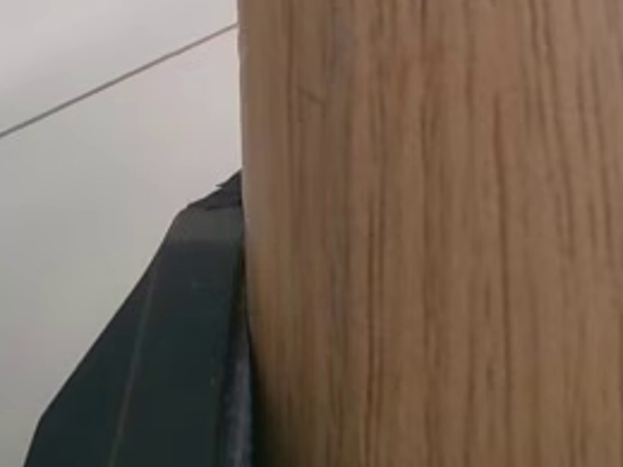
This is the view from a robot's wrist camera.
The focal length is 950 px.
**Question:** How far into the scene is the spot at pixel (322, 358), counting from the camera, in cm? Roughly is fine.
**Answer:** About 7 centimeters from the camera.

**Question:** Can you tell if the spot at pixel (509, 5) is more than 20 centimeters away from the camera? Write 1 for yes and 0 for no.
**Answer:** 0

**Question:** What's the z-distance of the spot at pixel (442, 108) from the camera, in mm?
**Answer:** 63 millimeters from the camera.

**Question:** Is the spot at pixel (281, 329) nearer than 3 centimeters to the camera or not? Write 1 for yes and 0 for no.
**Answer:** 0

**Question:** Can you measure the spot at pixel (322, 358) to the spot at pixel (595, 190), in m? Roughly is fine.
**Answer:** They're about 0.02 meters apart.

